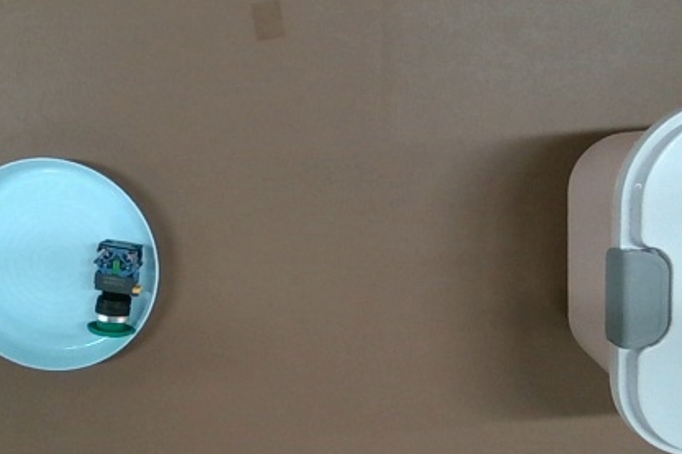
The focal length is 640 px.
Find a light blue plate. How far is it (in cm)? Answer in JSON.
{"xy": [25, 231], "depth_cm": 54.6}
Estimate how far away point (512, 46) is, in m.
0.517
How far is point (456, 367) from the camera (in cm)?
56.8
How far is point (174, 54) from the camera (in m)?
0.521
